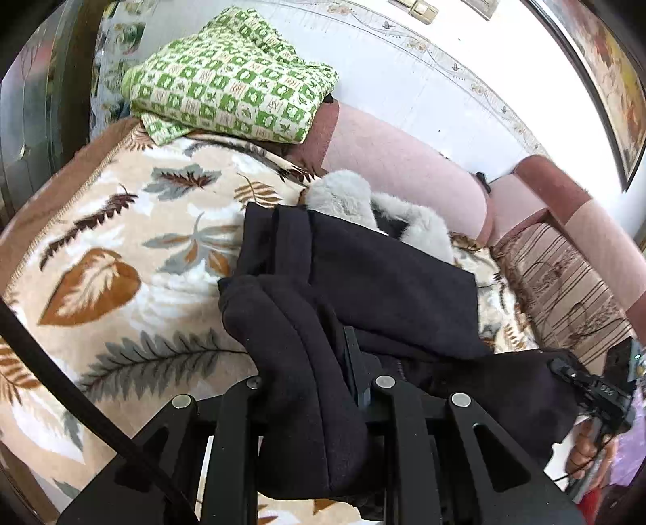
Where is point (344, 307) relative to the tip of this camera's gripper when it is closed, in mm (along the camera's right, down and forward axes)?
(26, 8, 154)

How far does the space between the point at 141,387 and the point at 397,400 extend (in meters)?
0.247

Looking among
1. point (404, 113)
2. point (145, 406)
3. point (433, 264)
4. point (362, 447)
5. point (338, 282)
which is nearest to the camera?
point (362, 447)

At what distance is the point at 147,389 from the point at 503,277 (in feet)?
3.422

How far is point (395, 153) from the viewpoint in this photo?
64.5cm

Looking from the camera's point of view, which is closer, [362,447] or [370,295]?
[362,447]

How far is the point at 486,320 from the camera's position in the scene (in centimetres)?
52.5

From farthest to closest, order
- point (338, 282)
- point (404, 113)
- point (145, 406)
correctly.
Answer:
point (404, 113)
point (338, 282)
point (145, 406)

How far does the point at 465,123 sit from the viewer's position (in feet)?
2.520

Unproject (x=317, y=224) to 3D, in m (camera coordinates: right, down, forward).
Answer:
(-0.005, -0.058, 0.320)

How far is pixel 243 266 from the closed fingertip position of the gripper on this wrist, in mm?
187

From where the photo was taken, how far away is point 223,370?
239 mm

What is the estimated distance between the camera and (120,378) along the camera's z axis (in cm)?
17.2

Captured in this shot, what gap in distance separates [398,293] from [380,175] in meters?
0.446

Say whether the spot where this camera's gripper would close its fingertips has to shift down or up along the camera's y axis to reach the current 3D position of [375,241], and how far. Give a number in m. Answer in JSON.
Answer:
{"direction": "up", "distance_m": 0.074}

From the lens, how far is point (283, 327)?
0.314 feet

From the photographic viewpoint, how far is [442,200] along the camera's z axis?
2.317ft

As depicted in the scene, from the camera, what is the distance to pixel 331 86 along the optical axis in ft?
1.943

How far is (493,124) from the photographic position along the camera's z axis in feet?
2.449

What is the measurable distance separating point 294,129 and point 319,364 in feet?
1.715

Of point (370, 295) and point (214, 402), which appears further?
point (370, 295)

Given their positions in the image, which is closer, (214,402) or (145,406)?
(214,402)

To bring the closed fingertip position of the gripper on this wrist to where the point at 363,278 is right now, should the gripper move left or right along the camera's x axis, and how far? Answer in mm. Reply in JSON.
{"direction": "right", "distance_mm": 53}

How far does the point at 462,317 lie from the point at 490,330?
22.1cm

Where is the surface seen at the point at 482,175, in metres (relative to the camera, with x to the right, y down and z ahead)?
(0.720, -0.421, 0.888)

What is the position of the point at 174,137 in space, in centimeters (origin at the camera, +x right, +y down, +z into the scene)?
(-36.0, -32.3, 46.5)

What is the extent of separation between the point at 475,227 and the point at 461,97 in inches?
21.06
